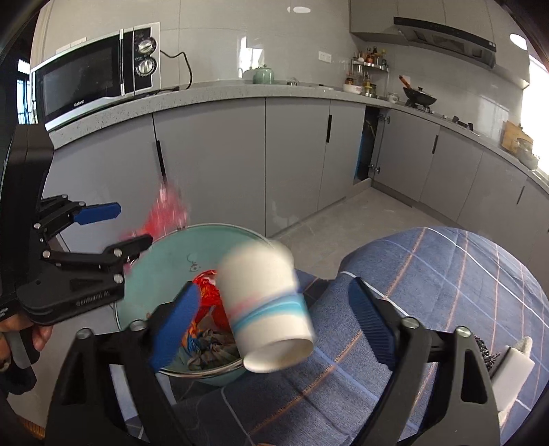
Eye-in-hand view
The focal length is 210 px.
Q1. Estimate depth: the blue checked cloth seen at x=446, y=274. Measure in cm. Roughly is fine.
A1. 21 cm

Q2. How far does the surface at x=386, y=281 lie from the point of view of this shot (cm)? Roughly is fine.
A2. 21 cm

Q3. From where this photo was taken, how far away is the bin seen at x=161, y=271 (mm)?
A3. 295 mm

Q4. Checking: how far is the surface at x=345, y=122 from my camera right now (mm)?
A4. 1029 mm

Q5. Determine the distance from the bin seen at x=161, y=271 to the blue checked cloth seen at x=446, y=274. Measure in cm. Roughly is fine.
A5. 42 cm

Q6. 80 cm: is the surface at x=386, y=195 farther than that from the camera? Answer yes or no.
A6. Yes

